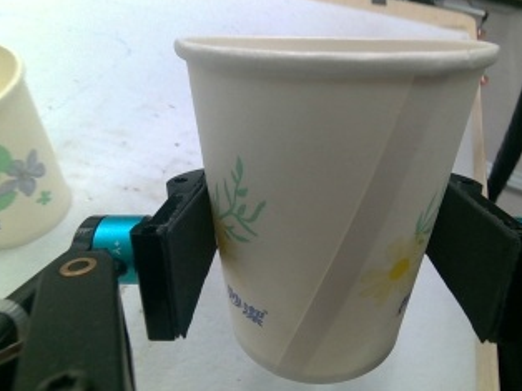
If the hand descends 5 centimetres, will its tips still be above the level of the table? Yes.
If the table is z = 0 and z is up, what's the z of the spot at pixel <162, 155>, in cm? Its height is 0.0 centimetres.
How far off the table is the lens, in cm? The camera is at 16.8 centimetres.
